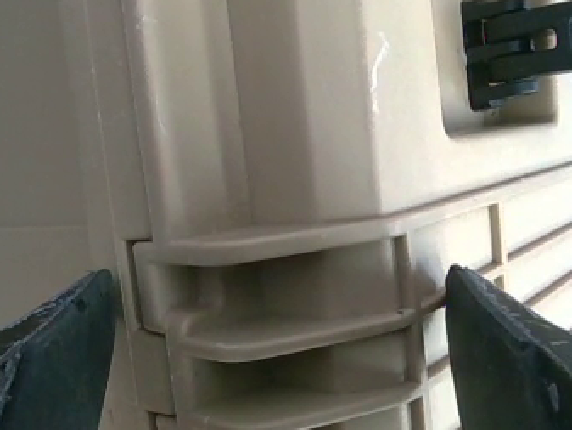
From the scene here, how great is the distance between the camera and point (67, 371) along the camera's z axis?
11.3cm

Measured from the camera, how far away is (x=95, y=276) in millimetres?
138

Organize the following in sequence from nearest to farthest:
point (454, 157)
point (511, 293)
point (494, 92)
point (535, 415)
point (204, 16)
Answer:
1. point (535, 415)
2. point (204, 16)
3. point (454, 157)
4. point (511, 293)
5. point (494, 92)

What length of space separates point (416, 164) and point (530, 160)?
71mm

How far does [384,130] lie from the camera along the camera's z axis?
0.14 meters

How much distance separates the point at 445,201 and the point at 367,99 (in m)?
0.03

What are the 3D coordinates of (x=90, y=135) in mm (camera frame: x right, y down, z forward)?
(-42, -17, 144)

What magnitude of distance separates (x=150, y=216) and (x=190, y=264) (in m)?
0.01

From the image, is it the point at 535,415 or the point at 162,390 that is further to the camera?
the point at 162,390

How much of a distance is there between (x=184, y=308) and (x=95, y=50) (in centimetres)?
5.7

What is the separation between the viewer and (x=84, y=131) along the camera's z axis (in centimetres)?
14.5

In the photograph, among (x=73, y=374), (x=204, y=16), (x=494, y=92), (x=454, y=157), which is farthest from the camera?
(x=494, y=92)

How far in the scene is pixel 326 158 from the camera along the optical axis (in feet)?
0.44

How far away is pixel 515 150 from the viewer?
191 mm

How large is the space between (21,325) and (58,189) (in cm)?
9.2

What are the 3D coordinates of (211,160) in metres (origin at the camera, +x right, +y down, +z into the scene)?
(-0.015, -0.011, 0.138)

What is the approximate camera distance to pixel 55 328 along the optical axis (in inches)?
4.29

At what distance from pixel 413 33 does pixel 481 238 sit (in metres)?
0.06

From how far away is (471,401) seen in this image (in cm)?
12.8

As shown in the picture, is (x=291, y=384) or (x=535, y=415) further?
(x=291, y=384)

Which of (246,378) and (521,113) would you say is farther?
(521,113)

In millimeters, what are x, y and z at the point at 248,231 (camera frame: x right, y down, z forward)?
(-8, 3, 136)

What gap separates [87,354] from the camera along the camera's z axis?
0.411ft
